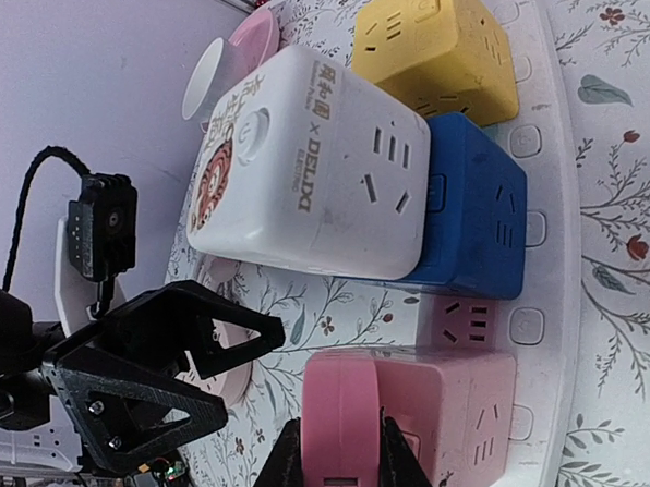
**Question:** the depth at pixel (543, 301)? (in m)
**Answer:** 0.133 m

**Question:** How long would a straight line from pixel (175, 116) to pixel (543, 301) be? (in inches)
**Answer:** 25.2 in

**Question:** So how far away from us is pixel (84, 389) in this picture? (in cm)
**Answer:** 13.4 cm

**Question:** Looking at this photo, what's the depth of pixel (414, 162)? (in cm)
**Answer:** 11.5 cm

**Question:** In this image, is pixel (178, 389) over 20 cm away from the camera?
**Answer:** Nope

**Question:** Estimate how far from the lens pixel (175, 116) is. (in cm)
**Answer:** 60.1 cm

